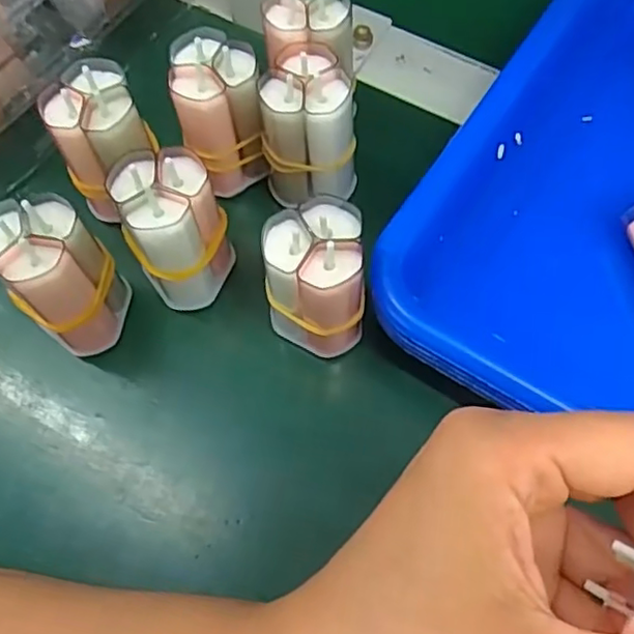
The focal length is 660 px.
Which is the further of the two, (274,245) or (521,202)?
(521,202)

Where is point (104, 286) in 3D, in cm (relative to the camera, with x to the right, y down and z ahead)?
(-7.9, -1.1, 24.6)

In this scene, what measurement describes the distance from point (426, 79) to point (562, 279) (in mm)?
122

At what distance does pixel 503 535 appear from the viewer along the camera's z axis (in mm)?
141

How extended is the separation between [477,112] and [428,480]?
170 millimetres

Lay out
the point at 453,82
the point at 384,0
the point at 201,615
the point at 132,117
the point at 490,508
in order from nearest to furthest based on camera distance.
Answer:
1. the point at 490,508
2. the point at 201,615
3. the point at 132,117
4. the point at 453,82
5. the point at 384,0

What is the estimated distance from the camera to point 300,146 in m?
0.256

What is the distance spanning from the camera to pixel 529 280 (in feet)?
0.868

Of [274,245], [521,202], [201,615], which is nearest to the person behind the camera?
[201,615]

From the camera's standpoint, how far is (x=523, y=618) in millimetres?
134

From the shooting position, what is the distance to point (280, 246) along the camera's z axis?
0.725 ft

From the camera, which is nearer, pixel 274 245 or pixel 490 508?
pixel 490 508

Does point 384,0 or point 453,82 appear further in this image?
point 384,0

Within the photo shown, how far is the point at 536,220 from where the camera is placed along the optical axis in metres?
0.273

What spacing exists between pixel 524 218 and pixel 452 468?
154 millimetres

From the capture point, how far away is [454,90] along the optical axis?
319mm

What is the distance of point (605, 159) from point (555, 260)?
0.181 ft

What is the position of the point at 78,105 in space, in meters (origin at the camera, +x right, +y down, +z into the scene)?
(-0.086, -0.076, 0.239)

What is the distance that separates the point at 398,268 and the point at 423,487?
10.4 centimetres

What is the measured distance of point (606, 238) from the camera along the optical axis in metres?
0.275

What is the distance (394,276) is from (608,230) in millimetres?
103

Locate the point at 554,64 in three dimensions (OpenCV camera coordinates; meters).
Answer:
(0.103, -0.109, 0.287)

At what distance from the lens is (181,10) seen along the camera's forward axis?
337 mm
